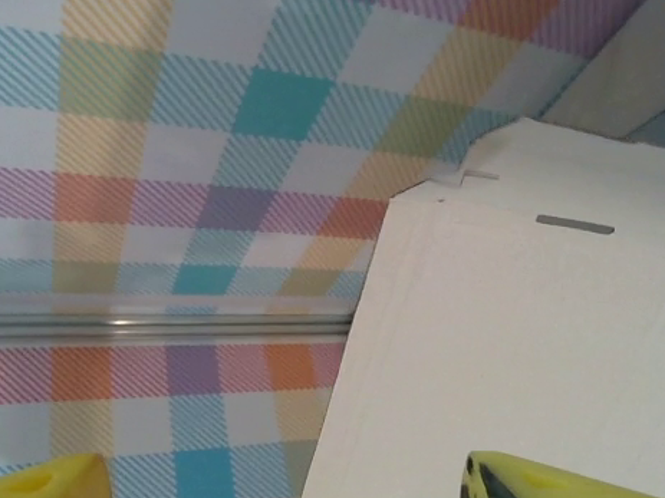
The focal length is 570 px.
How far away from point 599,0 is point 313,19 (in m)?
0.280

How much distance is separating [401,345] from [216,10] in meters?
0.354

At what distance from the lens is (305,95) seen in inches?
23.08

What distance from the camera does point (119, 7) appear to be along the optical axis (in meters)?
0.454

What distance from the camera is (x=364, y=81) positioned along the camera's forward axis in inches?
23.19

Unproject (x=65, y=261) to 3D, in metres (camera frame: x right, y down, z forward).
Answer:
(-0.357, 0.017, 0.722)

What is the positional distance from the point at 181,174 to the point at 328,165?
0.574 ft

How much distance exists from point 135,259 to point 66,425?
0.877 ft

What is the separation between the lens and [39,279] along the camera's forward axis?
74.2 cm

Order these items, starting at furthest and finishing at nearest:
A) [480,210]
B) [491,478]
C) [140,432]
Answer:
[140,432] → [480,210] → [491,478]

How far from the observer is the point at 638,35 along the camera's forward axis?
22.72 inches

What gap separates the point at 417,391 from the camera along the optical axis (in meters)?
0.279

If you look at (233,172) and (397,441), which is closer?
(397,441)

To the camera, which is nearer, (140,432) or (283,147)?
(283,147)

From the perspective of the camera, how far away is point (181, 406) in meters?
0.859

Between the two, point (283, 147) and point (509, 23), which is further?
point (283, 147)

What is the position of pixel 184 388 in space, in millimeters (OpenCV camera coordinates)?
(-237, 223, 879)

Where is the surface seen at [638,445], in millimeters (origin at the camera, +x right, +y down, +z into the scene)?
(170, 110, 327)

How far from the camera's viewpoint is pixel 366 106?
622 mm

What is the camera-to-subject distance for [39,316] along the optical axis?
31.98 inches

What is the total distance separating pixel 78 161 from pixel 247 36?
0.749 feet

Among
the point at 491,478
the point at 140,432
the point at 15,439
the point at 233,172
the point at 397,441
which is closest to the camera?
the point at 491,478

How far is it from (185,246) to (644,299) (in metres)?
0.590
